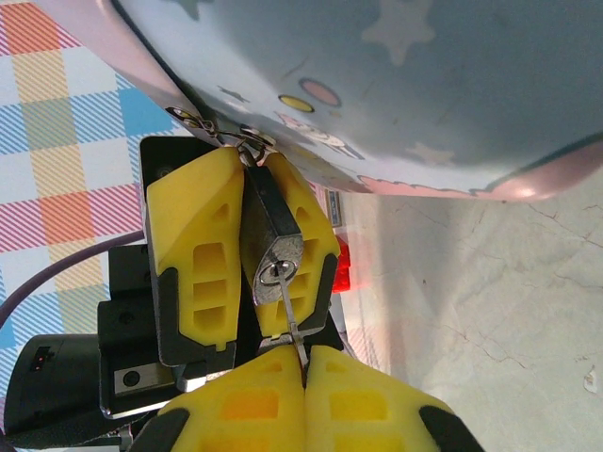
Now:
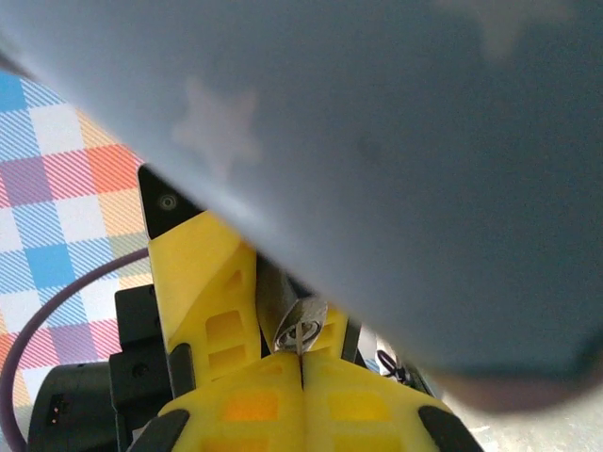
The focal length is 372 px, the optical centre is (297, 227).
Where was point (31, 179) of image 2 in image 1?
out of view
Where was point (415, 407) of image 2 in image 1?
on the gripper
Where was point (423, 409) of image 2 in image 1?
on the gripper
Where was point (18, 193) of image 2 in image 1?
out of view
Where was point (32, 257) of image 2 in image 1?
out of view
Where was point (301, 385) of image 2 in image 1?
on the gripper
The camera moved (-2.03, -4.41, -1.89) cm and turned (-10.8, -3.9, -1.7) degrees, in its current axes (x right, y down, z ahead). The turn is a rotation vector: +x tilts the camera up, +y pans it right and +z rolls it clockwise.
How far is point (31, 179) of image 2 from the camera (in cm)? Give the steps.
Same point in image 1: out of view, so can't triangulate
Depth by eye ≈ 70.9 cm
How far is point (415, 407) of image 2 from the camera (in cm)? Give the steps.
Same point in image 1: it moves with the camera, so can't triangulate
Depth by eye ≈ 6.3 cm
